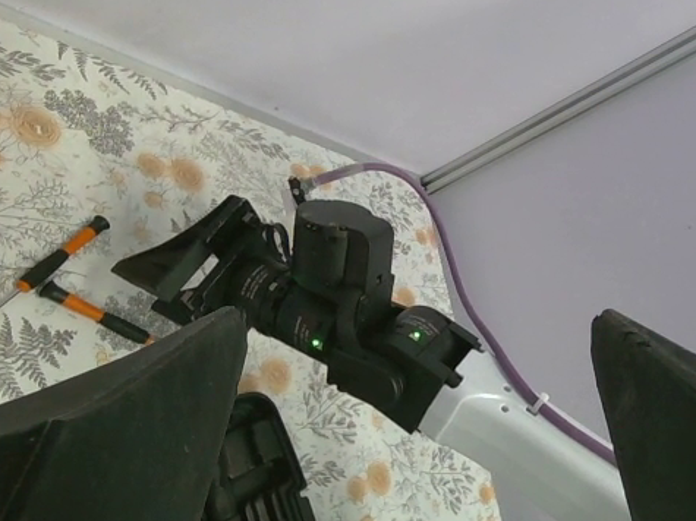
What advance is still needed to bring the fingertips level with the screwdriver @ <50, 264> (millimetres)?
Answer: About 206 millimetres along the axis.
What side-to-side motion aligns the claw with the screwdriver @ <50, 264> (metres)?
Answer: For the screwdriver @ <50, 264>: 0.307 metres to the left.
